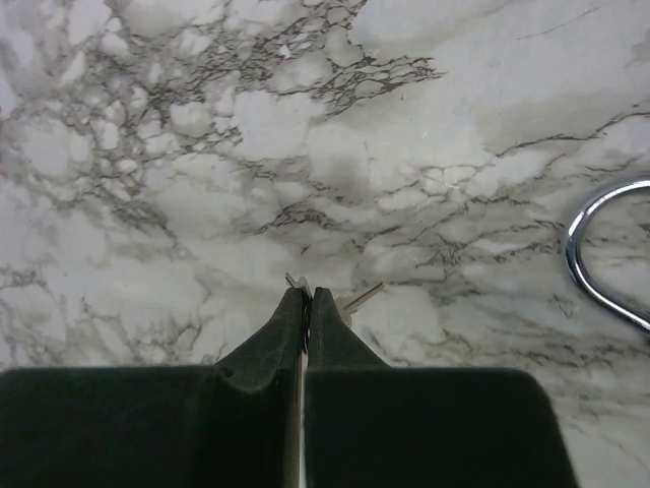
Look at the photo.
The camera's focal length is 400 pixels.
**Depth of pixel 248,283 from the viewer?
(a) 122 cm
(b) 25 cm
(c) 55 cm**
(b) 25 cm

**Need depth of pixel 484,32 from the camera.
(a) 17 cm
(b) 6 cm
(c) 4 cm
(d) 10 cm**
(a) 17 cm

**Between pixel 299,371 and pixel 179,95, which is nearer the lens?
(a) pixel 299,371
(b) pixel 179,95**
(a) pixel 299,371

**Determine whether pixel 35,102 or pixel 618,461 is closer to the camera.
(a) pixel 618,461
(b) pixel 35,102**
(a) pixel 618,461

